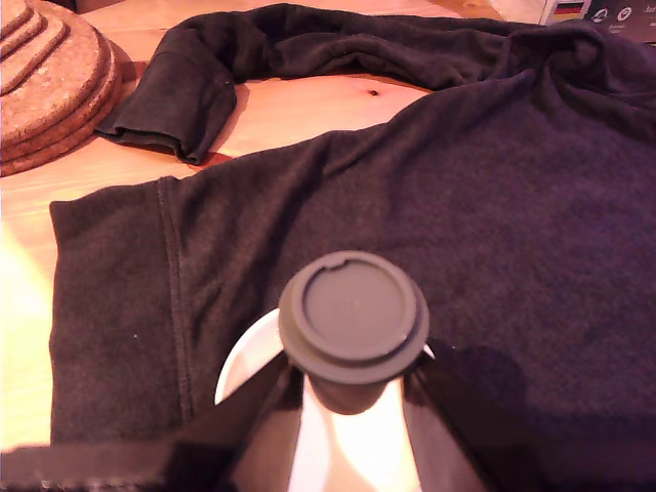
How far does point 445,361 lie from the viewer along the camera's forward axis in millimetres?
254

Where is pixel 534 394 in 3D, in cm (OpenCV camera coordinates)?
(10.8, 7.6, 24.7)

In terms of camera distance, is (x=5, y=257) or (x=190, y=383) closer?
(x=190, y=383)

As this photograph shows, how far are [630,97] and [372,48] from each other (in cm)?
21.8

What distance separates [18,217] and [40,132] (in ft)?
0.202

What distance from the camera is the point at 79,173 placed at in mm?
325

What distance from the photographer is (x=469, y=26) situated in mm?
436

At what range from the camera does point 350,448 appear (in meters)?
0.225

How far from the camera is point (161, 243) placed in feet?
0.911

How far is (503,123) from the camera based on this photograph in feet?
1.229

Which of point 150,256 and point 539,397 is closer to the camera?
point 539,397

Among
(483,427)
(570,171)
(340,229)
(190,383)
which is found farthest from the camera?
(570,171)

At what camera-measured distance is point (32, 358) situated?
0.810 ft

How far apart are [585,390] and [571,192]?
150mm

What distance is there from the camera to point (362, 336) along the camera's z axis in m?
0.104

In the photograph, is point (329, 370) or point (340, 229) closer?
point (329, 370)

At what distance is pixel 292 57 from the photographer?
403mm

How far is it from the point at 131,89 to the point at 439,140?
0.250m

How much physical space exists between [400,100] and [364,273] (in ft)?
1.033

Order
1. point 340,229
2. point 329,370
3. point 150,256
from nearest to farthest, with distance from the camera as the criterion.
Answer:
1. point 329,370
2. point 150,256
3. point 340,229

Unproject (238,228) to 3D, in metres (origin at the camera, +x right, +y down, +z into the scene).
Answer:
(-0.059, -0.014, 0.292)

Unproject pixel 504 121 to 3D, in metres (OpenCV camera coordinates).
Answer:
(0.141, -0.105, 0.376)

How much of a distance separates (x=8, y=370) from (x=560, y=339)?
0.990ft
